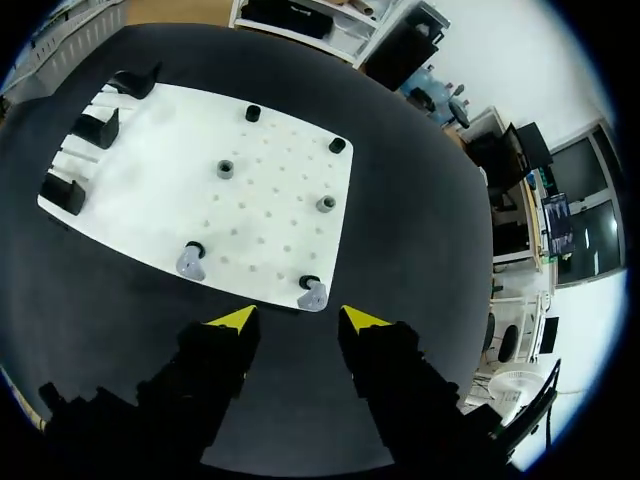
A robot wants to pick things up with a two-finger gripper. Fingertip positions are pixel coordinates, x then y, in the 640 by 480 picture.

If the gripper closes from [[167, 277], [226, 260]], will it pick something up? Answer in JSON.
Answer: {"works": true}

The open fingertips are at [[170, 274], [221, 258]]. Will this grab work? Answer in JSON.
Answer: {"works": true}

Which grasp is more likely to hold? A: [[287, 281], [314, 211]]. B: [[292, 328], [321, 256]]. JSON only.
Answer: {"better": "B", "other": "finger_hits_object"}

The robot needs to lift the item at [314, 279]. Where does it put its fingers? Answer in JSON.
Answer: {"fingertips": [[302, 254], [305, 327]]}

